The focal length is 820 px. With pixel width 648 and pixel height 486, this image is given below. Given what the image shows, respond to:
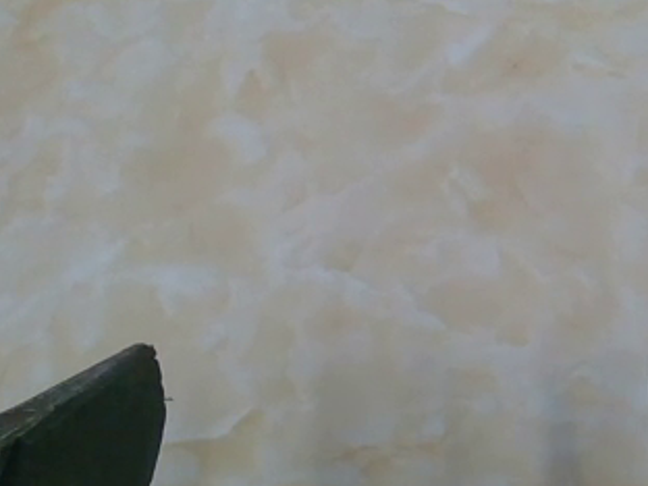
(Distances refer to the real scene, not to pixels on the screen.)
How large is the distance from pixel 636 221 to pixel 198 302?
5.36 inches

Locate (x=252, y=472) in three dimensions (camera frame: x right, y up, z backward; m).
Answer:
(-0.019, -0.062, -0.222)

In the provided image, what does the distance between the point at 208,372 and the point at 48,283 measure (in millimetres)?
64

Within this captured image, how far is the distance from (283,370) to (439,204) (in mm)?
71

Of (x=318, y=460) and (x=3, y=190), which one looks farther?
(x=3, y=190)

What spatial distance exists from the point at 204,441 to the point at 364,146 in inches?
4.26

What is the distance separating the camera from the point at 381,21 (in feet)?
0.996

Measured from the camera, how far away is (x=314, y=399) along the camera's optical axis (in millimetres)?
230

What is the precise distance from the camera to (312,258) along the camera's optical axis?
0.255 meters

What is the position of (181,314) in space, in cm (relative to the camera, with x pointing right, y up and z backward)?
(-4.2, -2.2, -25.3)

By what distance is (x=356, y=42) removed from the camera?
0.301m

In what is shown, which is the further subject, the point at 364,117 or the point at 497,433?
the point at 364,117

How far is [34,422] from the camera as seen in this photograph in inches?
4.21

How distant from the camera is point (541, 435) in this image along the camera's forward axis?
21.2 centimetres

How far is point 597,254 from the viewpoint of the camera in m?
0.237

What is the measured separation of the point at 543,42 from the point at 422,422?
146 millimetres

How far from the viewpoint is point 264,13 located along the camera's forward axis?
0.316 meters

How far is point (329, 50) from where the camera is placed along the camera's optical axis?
0.300m

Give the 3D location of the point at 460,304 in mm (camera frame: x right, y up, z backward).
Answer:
(40, -18, -237)

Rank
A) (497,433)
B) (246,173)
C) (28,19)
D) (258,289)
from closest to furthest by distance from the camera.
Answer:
(497,433) → (258,289) → (246,173) → (28,19)

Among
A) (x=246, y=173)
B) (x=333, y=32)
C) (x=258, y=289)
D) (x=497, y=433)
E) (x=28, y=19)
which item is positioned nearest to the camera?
(x=497, y=433)

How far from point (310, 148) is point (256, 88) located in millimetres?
36

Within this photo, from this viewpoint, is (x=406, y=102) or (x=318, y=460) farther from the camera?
(x=406, y=102)
